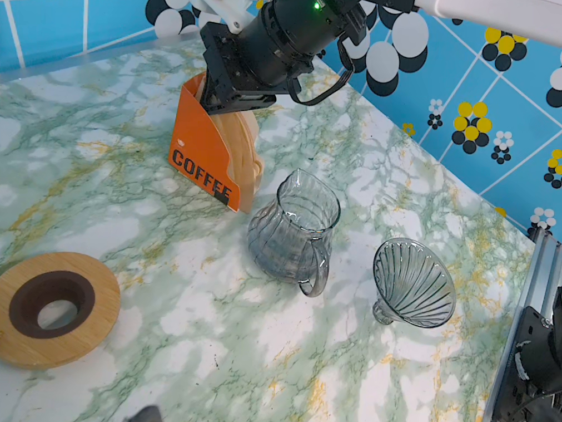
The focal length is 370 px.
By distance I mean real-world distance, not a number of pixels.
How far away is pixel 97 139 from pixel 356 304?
1.262 feet

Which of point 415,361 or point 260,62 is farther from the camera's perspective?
point 415,361

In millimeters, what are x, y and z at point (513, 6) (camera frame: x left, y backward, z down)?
(-158, -230, -130)

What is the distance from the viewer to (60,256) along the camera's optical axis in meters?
0.396

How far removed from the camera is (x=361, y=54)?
31.13 inches

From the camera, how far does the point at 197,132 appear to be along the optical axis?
18.26 inches

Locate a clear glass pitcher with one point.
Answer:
(295,235)

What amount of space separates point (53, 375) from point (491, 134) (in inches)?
28.89

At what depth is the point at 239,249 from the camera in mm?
481

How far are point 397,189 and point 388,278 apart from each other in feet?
0.761

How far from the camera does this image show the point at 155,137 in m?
0.547

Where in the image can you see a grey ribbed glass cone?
[414, 281]

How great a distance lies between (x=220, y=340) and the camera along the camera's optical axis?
1.349 ft

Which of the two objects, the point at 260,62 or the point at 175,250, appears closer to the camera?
the point at 260,62

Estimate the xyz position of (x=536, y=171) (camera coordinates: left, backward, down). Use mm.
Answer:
(-492, -647, -71)

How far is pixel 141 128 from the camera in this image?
55.0cm

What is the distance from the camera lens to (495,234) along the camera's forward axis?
63.4 cm

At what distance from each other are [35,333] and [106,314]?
50mm

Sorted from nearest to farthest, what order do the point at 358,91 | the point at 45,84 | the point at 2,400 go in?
the point at 2,400
the point at 45,84
the point at 358,91
